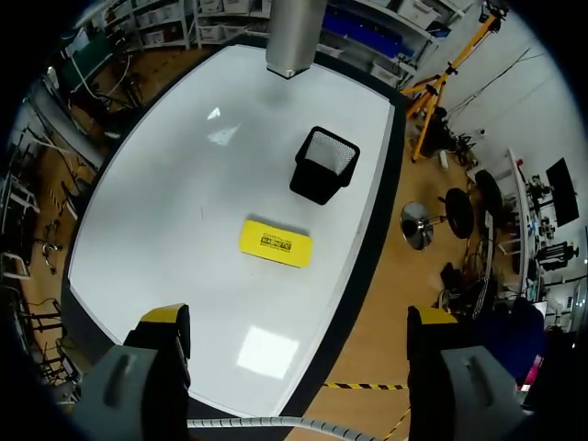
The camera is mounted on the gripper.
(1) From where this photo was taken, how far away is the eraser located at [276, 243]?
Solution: Roughly 28.5 cm
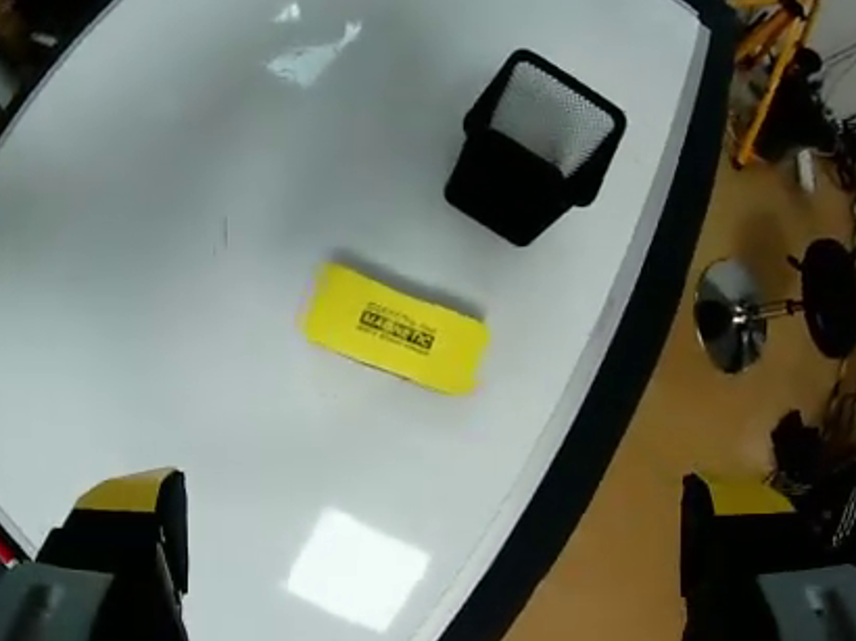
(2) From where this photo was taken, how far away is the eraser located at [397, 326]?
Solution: Roughly 26.1 cm
